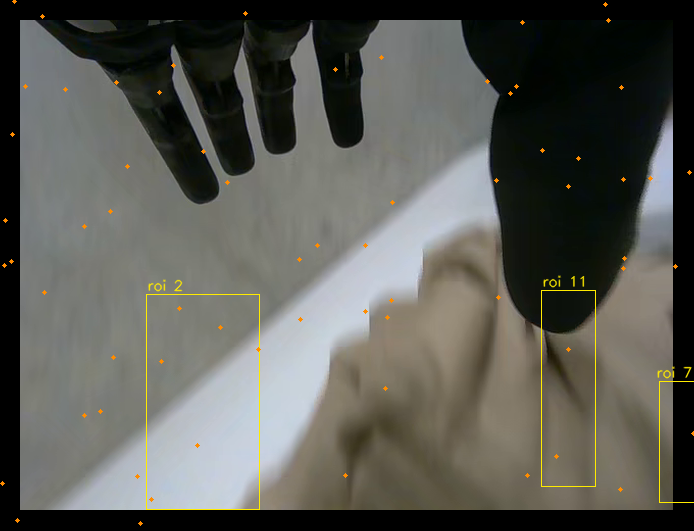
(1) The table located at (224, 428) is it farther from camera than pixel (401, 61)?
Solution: No
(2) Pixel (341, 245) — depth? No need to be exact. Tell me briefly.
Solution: Looking through the camera, pixel (341, 245) is about 81 cm away.
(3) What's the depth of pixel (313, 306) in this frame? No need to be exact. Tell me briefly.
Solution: The distance between the lens and pixel (313, 306) is 69 cm.
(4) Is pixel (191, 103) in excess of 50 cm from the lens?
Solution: Yes
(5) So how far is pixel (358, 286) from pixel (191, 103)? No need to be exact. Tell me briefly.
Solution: The segment joining pixel (358, 286) and pixel (191, 103) has a length of 41 cm.
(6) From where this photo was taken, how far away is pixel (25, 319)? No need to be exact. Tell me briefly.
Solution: The distance from the camera to pixel (25, 319) is 56 cm.
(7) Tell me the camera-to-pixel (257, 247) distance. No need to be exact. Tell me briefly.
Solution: The distance from the camera to pixel (257, 247) is 72 cm.
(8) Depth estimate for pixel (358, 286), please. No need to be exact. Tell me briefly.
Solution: From the viewpoint of this photo, pixel (358, 286) is 68 cm away.
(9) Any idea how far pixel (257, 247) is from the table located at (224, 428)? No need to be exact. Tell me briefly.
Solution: The direct distance between pixel (257, 247) and the table located at (224, 428) works out to 32 cm.
